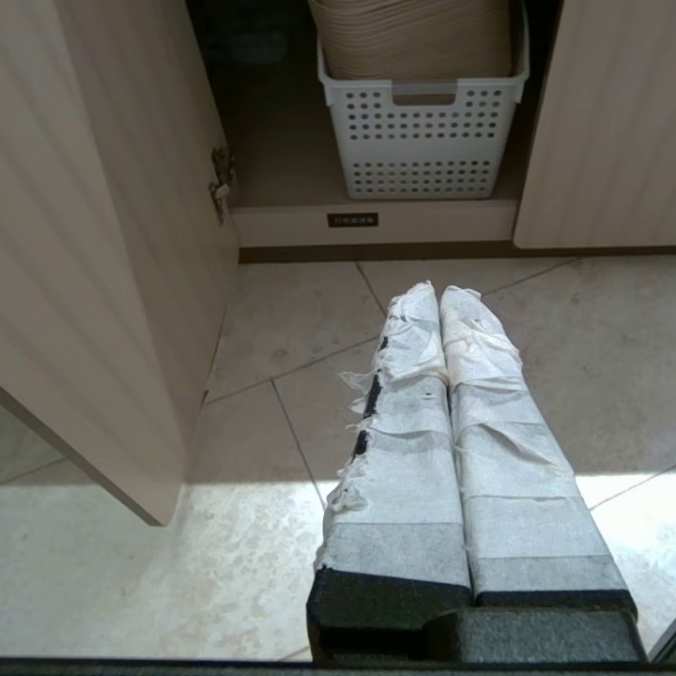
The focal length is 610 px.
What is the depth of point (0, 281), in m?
0.406
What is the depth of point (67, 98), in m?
0.461
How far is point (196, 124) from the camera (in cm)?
70.6
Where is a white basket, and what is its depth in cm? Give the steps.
Pixel: (421, 151)
Edge pixels: (335, 131), (515, 105)
Apparent size = sqrt((515 - 335)^2 + (131 - 105)^2) = 182 px
Real size ≈ 23.2 cm
Depth = focal length * real size / apparent size = 610 * 23.2 / 182 = 77.8 cm
